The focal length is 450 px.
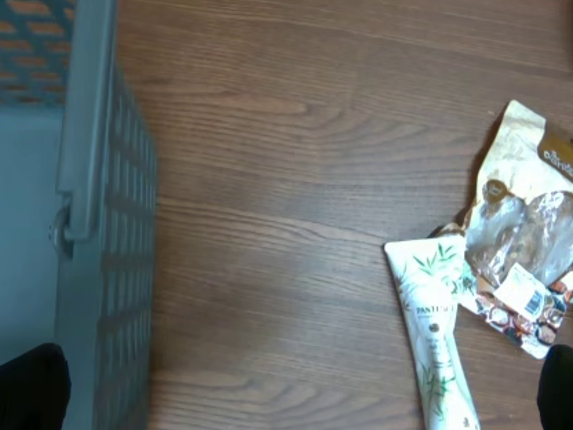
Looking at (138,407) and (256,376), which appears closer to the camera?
(138,407)

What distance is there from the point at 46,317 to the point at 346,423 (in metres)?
0.312

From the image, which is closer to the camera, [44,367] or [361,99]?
[44,367]

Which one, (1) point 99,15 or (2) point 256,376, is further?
(2) point 256,376

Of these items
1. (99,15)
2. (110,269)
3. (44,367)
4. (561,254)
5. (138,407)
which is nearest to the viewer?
(44,367)

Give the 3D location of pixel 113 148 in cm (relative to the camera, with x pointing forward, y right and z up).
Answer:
(26.1, -10.0, 3.9)

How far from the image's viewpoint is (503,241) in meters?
0.435

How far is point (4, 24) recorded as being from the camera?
0.320 metres

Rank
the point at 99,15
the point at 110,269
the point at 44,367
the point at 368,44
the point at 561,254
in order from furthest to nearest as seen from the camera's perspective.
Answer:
the point at 368,44 → the point at 561,254 → the point at 110,269 → the point at 99,15 → the point at 44,367

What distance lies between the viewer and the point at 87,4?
185 millimetres

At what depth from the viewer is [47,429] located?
0.295ft

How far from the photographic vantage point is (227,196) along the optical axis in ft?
1.509

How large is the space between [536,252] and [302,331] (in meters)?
0.246

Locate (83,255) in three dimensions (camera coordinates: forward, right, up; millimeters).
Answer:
(184, -83, -17)

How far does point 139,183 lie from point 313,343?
9.15 inches

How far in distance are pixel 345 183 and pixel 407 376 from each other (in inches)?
8.12

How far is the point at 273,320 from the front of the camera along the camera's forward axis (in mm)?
451

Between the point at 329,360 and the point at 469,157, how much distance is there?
10.16 inches

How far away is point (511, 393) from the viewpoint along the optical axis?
45.4 cm

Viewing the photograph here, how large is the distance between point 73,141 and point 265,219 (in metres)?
0.292

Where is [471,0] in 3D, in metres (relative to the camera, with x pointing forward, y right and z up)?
(0.490, 0.207, 0.240)

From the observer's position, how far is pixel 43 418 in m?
0.088

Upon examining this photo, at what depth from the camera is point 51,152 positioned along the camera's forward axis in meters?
0.450
